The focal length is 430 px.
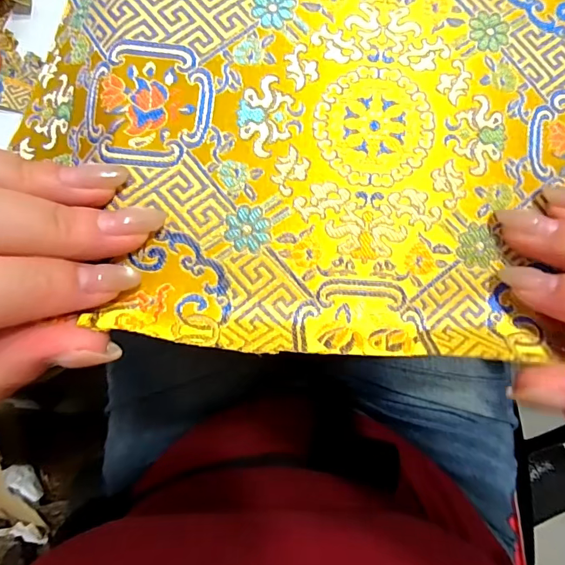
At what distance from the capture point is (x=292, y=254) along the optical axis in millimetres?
140

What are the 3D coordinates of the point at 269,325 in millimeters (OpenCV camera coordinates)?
(-4, 12, 138)

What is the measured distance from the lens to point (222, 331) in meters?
0.13

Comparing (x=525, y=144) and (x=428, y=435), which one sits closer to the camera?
(x=525, y=144)

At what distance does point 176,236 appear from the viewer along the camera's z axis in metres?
0.14

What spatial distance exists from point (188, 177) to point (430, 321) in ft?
0.30

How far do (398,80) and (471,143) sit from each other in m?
0.03

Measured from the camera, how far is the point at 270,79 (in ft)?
0.46

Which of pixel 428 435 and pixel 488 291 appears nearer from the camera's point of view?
pixel 488 291

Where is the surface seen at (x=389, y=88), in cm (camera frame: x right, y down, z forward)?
(3.7, -6.8, 14.0)

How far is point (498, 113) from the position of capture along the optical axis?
142 mm

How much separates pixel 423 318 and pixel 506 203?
4.9cm

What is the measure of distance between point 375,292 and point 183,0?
11.9 cm

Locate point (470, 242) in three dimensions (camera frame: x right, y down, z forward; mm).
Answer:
(64, -15, 143)

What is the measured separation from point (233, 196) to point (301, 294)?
1.52 inches

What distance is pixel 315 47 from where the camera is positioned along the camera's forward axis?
0.14m

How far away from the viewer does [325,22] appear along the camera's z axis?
5.47 inches

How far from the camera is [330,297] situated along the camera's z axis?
14.1 cm

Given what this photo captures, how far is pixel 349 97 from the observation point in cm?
14.0

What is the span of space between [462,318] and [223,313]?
0.255ft
